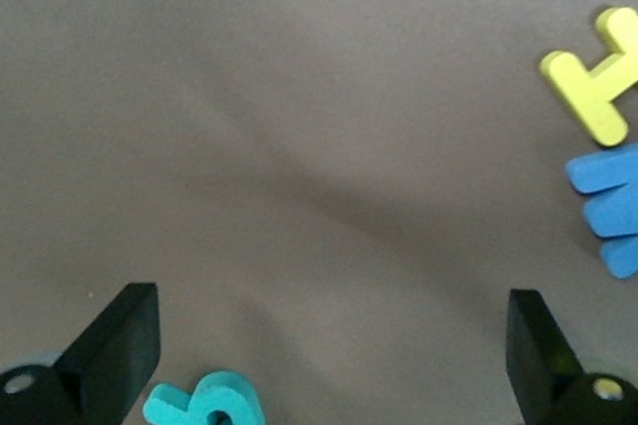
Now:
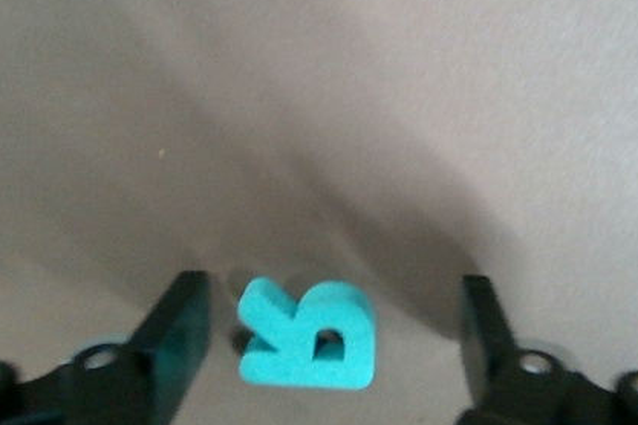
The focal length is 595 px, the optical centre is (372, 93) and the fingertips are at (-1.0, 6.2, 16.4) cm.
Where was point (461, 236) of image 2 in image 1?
[325, 323]
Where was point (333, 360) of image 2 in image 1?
out of view
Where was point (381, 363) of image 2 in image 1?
out of view
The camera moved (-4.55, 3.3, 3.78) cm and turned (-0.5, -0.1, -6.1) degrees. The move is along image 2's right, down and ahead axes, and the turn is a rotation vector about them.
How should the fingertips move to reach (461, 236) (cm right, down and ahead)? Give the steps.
Same point in image 1: (325, 323)
Lens distortion: small
Corrected for the turn = (325, 323) rotated by (0.5, 0.1, 6.1) degrees = (302, 311)
Disparity in x = 302 − 461 = -159 px
Pixels from centre = 302 − 372 = -70 px
Depth = (focal length × move right − pixels from centre × move ahead) ÷ disparity = (595 × (-4.55) − (-70) × 3.78) ÷ (-159) = (-2707.25 − (-264.6)) ÷ (-159) = -2442.65 ÷ (-159) = 15.4 cm
Right of the camera = (x − centre x) × depth ÷ focal length = (461 − 372) × 15.4 ÷ 595 = 2.3 cm
Down from the camera = (y − centre y) × depth ÷ focal length = (236 − 93) × 15.4 ÷ 595 = 3.7 cm
From the fingertips = (right, down, depth) − fingertips = (2.3, 3.7, 15.4) − (-1.0, 6.2, 16.4) = (3.3, -2.5, -1.0) cm
Would closing now pinch that exact spot? no
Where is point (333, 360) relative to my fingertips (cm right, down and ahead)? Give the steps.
Same point in image 1: out of view, so can't triangulate
Depth by eye ≈ 14.3 cm
Right of the camera = (x − centre x) × depth ÷ focal length = (333 − 372) × 14.3 ÷ 595 = -0.9 cm
Down from the camera = (y − centre y) × depth ÷ focal length = (360 − 93) × 14.3 ÷ 595 = 6.4 cm
From the fingertips = (right, down, depth) − fingertips = (-0.9, 6.4, 14.3) − (-1.0, 6.2, 16.4) = (0.1, 0.2, -2.1) cm
Would closing now pinch that exact spot? yes
